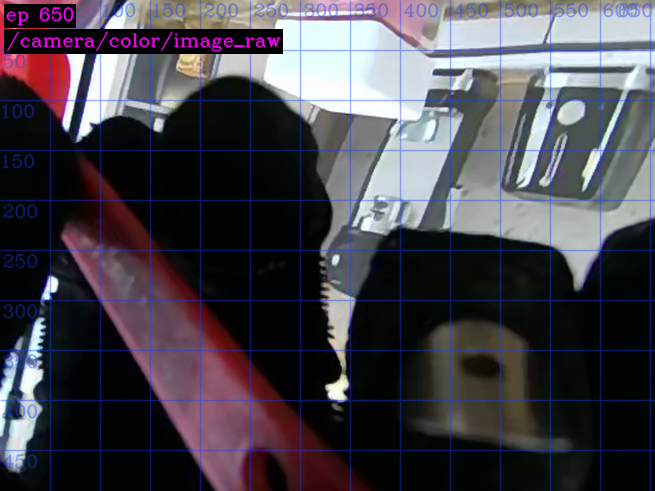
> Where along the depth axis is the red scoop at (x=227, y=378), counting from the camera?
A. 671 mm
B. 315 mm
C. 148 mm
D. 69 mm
D. 69 mm
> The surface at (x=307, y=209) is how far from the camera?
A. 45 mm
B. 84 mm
B. 84 mm
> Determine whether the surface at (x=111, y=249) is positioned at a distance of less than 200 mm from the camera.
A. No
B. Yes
B. Yes
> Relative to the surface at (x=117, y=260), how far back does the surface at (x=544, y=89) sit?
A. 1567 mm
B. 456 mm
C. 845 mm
B. 456 mm
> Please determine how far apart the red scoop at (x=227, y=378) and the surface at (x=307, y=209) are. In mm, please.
25 mm.
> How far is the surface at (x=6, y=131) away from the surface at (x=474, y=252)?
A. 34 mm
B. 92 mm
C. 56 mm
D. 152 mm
C. 56 mm
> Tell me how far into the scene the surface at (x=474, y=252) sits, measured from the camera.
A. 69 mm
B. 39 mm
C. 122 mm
A. 69 mm
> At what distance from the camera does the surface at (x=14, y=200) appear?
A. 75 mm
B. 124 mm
A. 75 mm
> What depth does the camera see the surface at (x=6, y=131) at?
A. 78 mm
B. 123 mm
A. 78 mm
